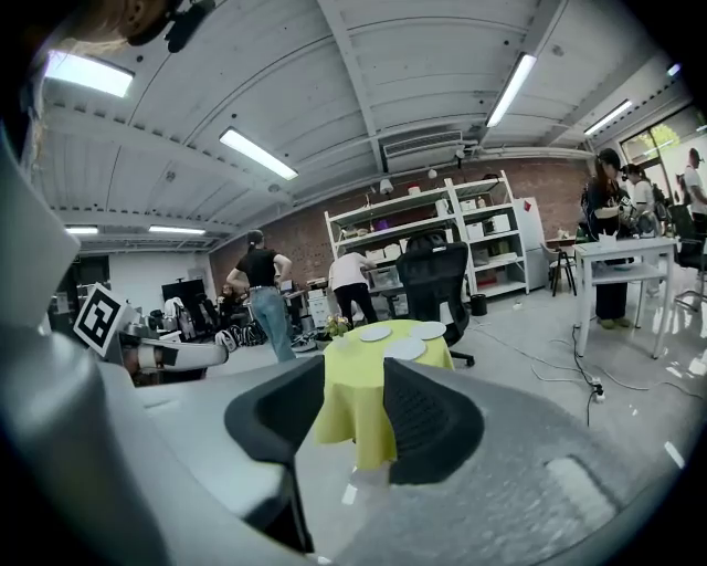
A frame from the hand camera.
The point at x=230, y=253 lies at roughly 413.8 cm from the camera.
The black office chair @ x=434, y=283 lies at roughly 104.8 cm from the camera.
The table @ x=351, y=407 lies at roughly 44.5 cm from the camera.
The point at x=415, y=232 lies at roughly 279.6 cm from the camera.
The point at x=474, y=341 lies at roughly 142.2 cm from the camera.
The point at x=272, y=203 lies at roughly 350.0 cm from the camera.
